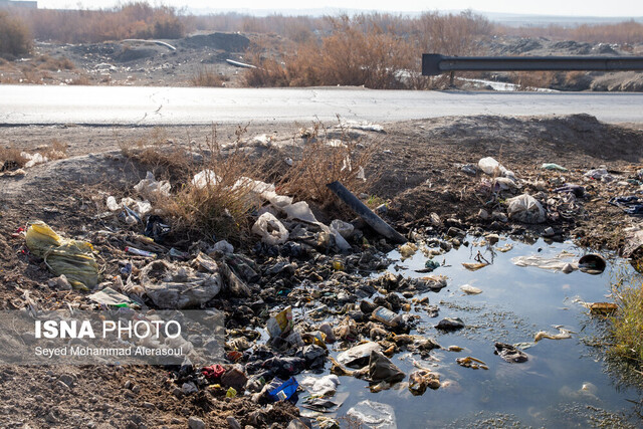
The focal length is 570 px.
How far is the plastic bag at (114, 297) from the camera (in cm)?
421.5
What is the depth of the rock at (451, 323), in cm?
447.3
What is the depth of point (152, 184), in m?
5.80
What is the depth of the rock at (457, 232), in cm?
640.6
